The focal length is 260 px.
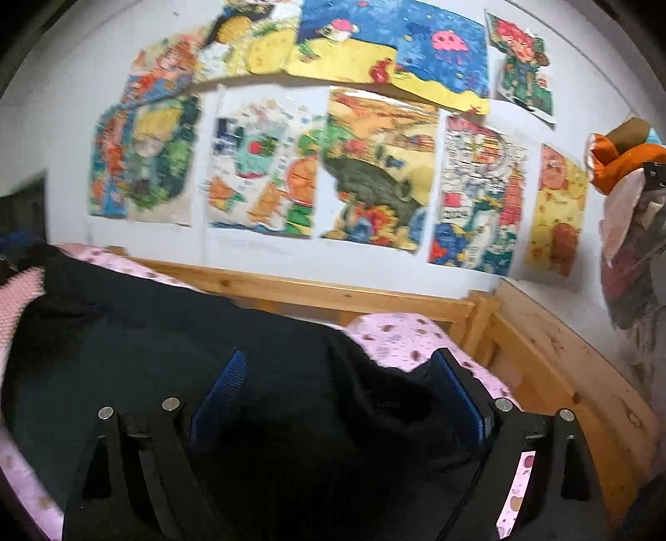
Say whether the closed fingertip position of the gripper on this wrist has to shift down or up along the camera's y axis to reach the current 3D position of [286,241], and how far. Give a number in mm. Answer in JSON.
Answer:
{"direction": "up", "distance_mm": 128}

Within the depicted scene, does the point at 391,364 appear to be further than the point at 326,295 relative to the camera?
No

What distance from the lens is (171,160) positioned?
20.33 inches

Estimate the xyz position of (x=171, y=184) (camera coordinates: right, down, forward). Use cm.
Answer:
(-42.2, -25.0, 53.9)

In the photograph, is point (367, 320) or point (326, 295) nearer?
point (367, 320)

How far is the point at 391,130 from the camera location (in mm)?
490

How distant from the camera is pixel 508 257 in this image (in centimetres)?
56.1

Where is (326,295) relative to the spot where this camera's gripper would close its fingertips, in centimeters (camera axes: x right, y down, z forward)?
(-2.1, -0.9, 42.0)

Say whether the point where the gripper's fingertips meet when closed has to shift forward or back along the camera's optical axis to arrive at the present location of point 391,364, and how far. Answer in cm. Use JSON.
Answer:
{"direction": "forward", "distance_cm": 19.8}

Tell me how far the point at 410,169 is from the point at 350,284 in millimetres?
296

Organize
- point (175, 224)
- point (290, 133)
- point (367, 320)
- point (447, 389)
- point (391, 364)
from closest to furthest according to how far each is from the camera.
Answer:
point (447, 389) < point (391, 364) < point (367, 320) < point (290, 133) < point (175, 224)

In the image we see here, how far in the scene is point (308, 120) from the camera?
0.489 meters

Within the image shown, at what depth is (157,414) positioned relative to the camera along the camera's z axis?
61mm

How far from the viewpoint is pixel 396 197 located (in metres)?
0.540

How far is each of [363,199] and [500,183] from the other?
351 millimetres

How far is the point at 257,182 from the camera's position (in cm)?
54.0

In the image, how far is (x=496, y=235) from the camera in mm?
548

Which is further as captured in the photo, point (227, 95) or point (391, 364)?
point (227, 95)

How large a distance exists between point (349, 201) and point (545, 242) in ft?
1.821

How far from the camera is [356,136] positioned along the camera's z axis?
1.635 feet

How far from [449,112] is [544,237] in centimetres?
41.8

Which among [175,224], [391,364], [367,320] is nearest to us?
[391,364]

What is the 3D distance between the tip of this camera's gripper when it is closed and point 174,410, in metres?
0.084

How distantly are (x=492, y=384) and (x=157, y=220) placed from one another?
81.4 cm

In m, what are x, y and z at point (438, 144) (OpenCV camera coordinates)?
(0.233, -0.310, 0.492)

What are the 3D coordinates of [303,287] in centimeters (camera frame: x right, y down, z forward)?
(-6.7, 1.2, 54.9)

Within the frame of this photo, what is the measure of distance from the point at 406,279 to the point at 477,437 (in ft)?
1.804
